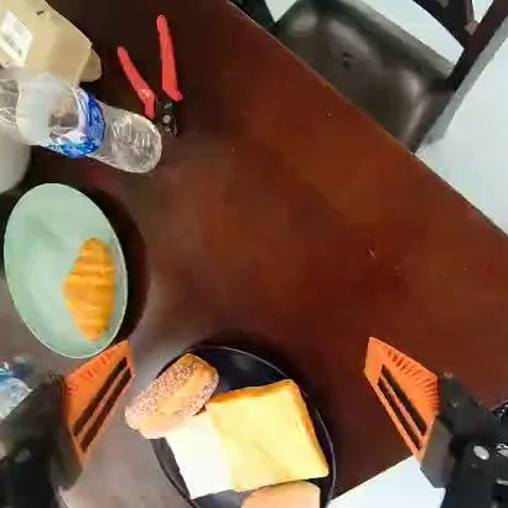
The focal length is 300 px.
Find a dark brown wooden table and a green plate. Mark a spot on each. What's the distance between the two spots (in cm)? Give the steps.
Dark brown wooden table: at (250, 203), depth: about 32.3 cm
Green plate: at (39, 320), depth: about 47.7 cm
Difference across the image: about 37.1 cm
Depth difference = 47.7 - 32.3 = 15.4 cm
Distance = sqrt(difference across the image^2 + depth difference^2) = sqrt(37.1^2 + 15.4^2) = 40.2 cm
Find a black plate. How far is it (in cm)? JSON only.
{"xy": [325, 486], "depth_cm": 32.5}
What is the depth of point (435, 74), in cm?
49.9
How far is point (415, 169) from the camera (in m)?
0.26
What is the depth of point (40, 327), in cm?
47.4
